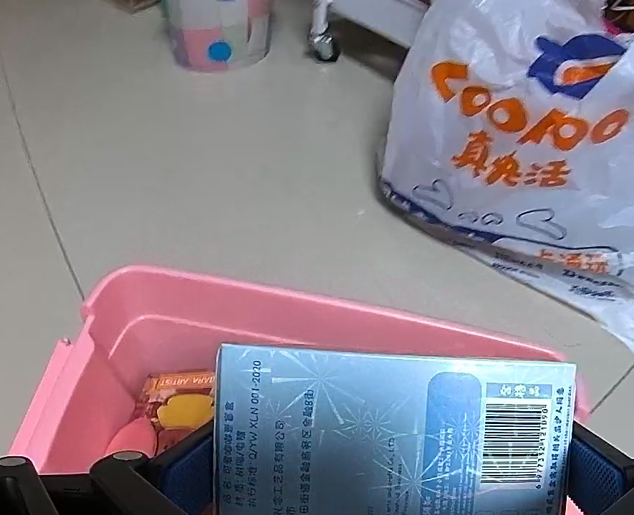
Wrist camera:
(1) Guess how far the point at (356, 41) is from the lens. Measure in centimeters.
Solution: Around 82.9 centimeters
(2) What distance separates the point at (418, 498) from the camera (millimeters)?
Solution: Around 112 millimeters
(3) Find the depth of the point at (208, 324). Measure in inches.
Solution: Around 12.1 inches
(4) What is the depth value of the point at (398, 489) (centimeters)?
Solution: Around 11.3 centimeters
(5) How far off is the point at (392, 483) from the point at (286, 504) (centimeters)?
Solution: Around 2.5 centimeters
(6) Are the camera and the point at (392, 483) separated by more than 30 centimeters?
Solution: No
